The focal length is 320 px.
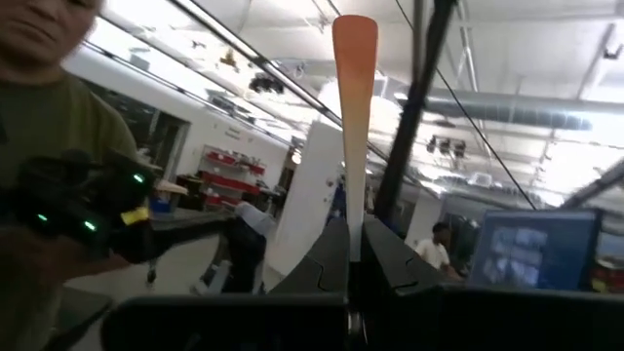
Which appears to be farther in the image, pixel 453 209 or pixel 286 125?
pixel 286 125

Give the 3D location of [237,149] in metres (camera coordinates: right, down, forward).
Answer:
(-1.585, -0.595, 6.376)

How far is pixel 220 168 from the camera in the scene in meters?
6.244

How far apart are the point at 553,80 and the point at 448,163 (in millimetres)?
2137

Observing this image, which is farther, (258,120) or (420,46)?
(258,120)

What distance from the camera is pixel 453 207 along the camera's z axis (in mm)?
5594

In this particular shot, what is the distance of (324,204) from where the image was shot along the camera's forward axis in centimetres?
556.7

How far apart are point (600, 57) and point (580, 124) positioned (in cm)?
88.6

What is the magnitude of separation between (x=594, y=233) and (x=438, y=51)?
1.949ft

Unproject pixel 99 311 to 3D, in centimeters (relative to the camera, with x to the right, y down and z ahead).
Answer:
(-85.3, 52.3, 123.1)

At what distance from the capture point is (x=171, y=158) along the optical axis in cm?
616.0

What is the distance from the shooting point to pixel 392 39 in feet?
13.046

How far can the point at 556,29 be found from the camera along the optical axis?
3.096m

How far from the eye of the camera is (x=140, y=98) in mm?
5963

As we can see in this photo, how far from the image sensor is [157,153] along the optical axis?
240.68 inches

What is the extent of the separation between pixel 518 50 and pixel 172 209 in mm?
4328

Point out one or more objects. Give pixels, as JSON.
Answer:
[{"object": "orange handle", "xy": [353, 88]}]

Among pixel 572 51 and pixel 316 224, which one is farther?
pixel 316 224
